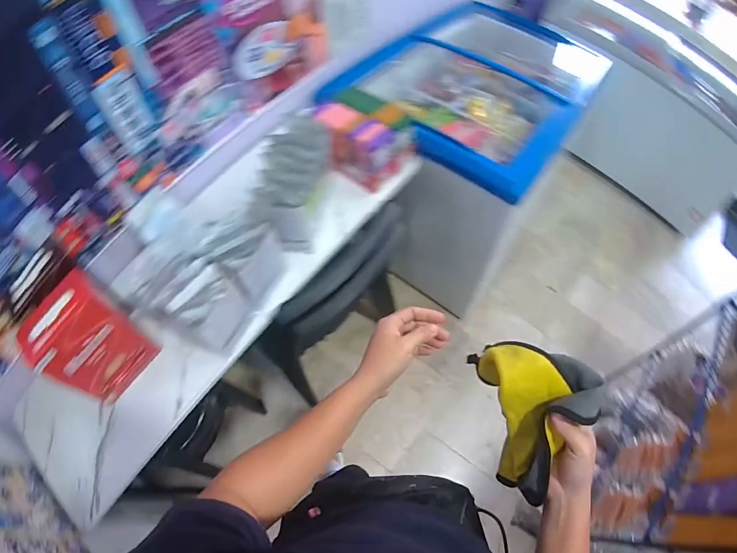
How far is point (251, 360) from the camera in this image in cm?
133.8

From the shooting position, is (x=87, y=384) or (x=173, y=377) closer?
(x=87, y=384)

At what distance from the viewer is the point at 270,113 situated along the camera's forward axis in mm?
1028

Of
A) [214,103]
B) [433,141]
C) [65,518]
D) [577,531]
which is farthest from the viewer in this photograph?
[433,141]

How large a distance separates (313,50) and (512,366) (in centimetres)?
103.1

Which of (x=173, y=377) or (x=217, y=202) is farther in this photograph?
(x=217, y=202)

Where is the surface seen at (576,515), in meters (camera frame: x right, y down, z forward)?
(0.230, 0.245, 0.343)

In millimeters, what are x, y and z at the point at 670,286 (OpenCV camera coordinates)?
(1544, -2, 1682)

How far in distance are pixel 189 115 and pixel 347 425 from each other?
2.561ft

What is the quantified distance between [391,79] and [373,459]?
132.1 cm

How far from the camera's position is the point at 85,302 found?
0.57m

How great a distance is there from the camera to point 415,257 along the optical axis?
1.36 meters

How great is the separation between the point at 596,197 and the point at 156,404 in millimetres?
2182

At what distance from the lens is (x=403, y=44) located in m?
1.34

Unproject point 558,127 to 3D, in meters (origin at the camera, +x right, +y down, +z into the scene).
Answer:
(0.630, -0.511, 1.204)

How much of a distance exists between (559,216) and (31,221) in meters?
2.03

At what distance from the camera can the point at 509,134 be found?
1.29m

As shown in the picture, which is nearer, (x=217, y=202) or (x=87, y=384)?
(x=87, y=384)

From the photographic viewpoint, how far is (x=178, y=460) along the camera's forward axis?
94.7 cm

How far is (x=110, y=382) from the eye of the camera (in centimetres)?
70.4

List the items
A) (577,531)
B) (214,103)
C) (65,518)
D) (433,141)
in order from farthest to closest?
(433,141)
(214,103)
(65,518)
(577,531)

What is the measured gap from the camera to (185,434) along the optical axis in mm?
941

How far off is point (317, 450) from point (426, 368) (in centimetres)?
110.1
